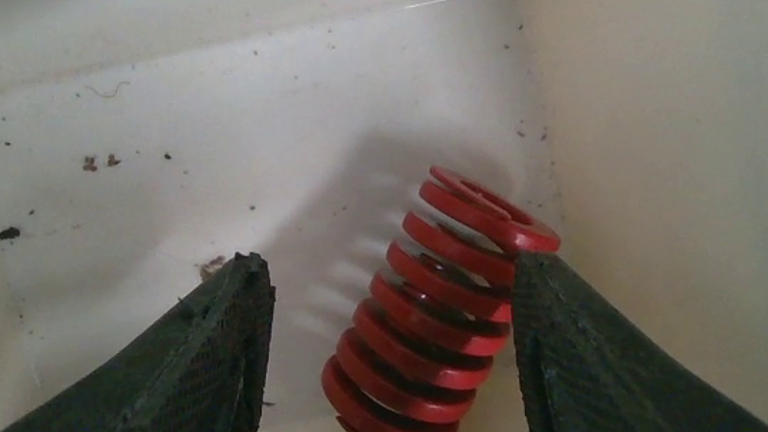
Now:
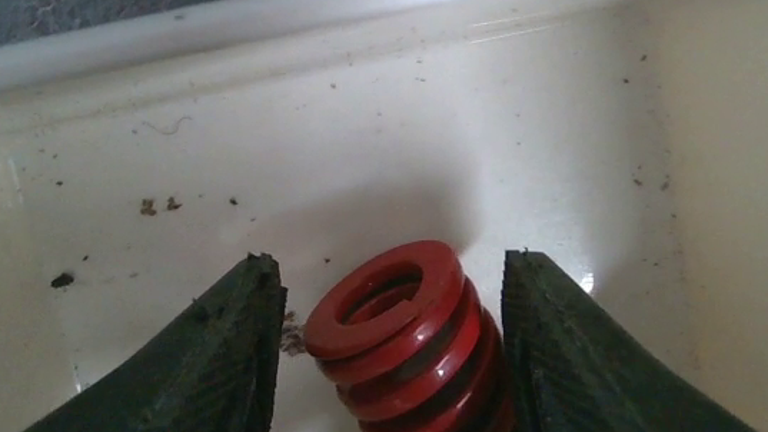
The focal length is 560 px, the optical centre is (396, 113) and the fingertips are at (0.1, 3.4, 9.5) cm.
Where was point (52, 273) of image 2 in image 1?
out of view
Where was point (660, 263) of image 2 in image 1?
[543, 205]
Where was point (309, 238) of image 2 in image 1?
[236, 188]
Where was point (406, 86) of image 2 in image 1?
[319, 53]
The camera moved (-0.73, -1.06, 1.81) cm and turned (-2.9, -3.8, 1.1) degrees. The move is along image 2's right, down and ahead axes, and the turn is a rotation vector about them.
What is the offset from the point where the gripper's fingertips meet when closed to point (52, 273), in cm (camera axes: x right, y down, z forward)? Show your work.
Same point in image 1: out of view, so can't triangulate
Depth ~ 11.2 cm
Right of the camera ~ -7.0 cm
Down from the camera ~ 3.3 cm
Offset = (right, down, depth) - fingertips = (-7.0, 3.3, 11.2) - (0.1, 3.4, 9.5) = (-7.1, -0.1, 1.7) cm
Between the fingers? no
